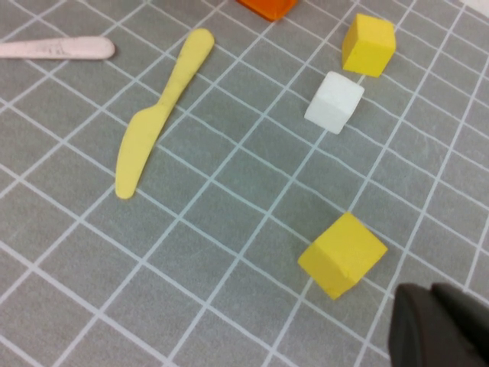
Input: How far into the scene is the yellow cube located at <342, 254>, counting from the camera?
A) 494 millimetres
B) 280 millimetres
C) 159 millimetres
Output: B
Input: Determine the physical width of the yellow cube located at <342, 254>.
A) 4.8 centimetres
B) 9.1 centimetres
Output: A
